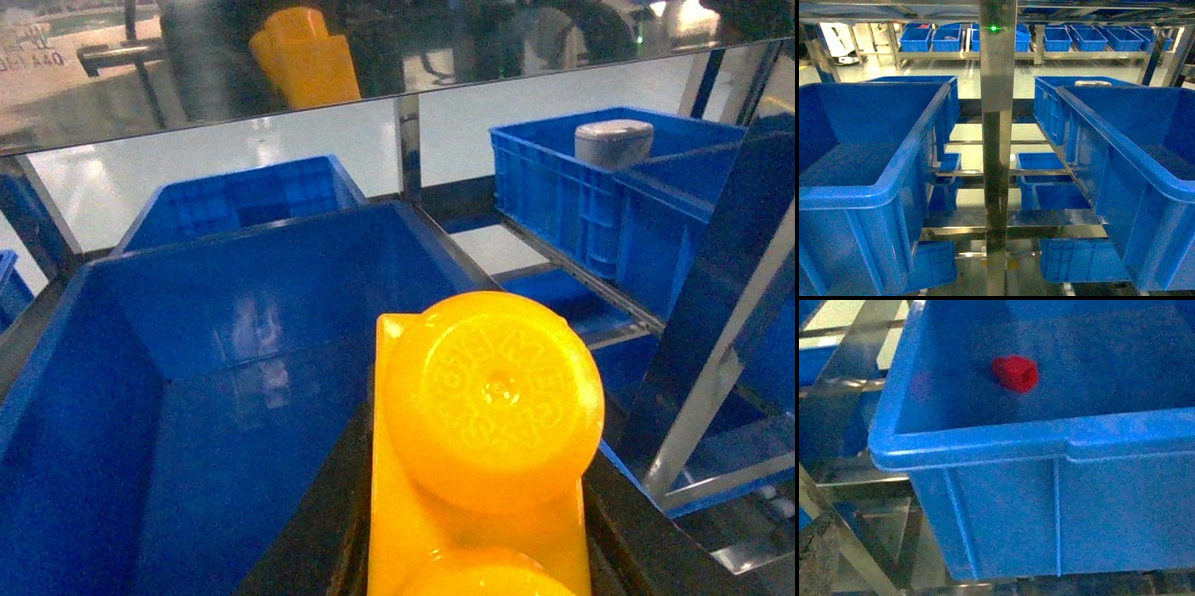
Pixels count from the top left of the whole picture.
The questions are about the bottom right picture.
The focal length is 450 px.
the red block at (1014,371) width across: 2.6 in
straight-line distance the bin at (1091,448) to the red block at (1014,371): 13.0 in
camera range to the bin at (1091,448): 9.5 in
